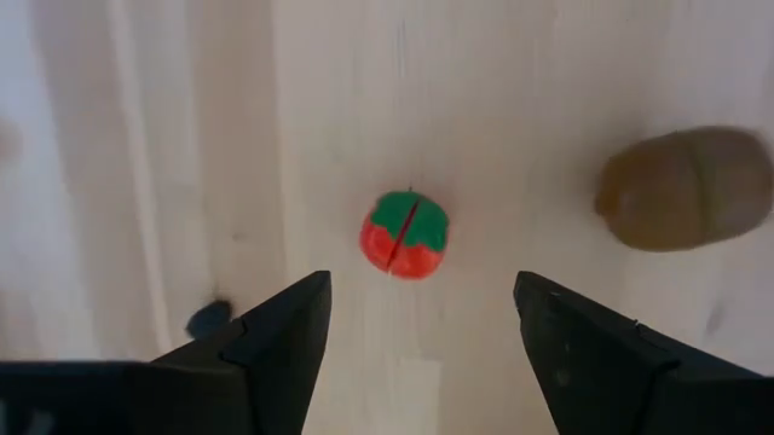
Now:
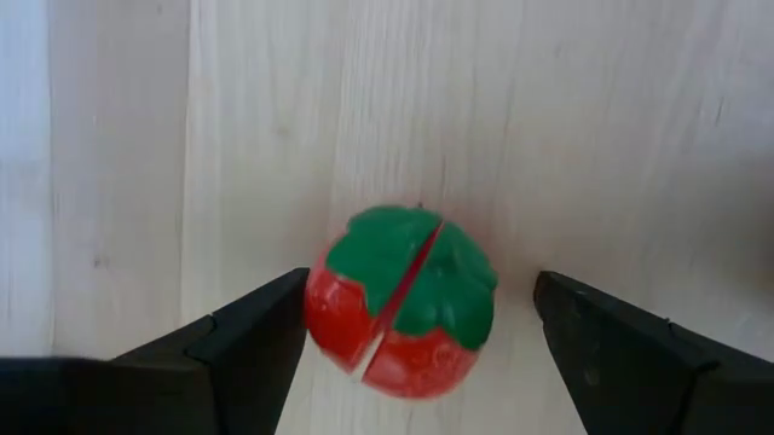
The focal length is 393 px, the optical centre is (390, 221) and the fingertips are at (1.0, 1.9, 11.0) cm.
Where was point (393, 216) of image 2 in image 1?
[398, 197]
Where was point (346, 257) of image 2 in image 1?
[378, 217]
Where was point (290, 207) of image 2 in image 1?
[343, 195]
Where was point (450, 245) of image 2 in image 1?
[424, 210]
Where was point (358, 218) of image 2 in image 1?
[380, 197]
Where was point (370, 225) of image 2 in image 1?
[388, 202]
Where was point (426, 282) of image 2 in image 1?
[414, 227]
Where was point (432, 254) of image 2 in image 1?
[416, 215]
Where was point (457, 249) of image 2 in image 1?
[428, 212]
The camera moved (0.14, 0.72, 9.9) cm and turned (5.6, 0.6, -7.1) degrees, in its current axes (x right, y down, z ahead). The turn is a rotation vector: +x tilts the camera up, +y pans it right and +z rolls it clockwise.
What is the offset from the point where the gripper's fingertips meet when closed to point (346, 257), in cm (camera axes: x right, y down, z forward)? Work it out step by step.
Match in image 1: (378, 217)
Lens distortion: small
Corrected for the turn = (378, 217) rotated by (-5.6, -0.6, 7.1) degrees = (372, 254)
Shift in x = 372 - 346 = 26 px
Pixels from centre = 372 - 390 = -18 px
Depth = (focal length * move right - pixels from centre * move ahead) / shift = (393 * 0.14 - (-18) * 9.9) / 26 = (55.02 - (-178.2)) / 26 = 233.22 / 26 = 9.0 cm
Right of the camera = (x - centre x) * depth / focal length = (346 - 390) * 9.0 / 393 = -1.0 cm
Down from the camera = (y - centre y) * depth / focal length = (257 - 221) * 9.0 / 393 = 0.8 cm
Offset = (right, down, depth) - fingertips = (-1.0, 0.8, 9.0) - (1.0, 1.9, 11.0) = (-2.0, -1.1, -2.0) cm
Between the fingers? maybe
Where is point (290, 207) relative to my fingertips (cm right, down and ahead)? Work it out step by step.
Match in image 1: (343, 195)
Lens distortion: small
Corrected for the turn = (343, 195) rotated by (-5.6, -0.6, 7.1) degrees = (340, 227)
Shift in x = 340 - 290 = 50 px
Pixels from centre = 340 - 390 = -50 px
Depth = (focal length * move right - pixels from centre * move ahead) / shift = (393 * 0.14 - (-50) * 9.9) / 50 = (55.02 - (-495)) / 50 = 550.02 / 50 = 11.0 cm
Right of the camera = (x - centre x) * depth / focal length = (290 - 390) * 11.0 / 393 = -2.8 cm
Down from the camera = (y - centre y) * depth / focal length = (207 - 221) * 11.0 / 393 = -0.4 cm
Offset = (right, down, depth) - fingertips = (-2.8, -0.4, 11.0) - (1.0, 1.9, 11.0) = (-3.8, -2.3, 0.0) cm
Between the fingers? no
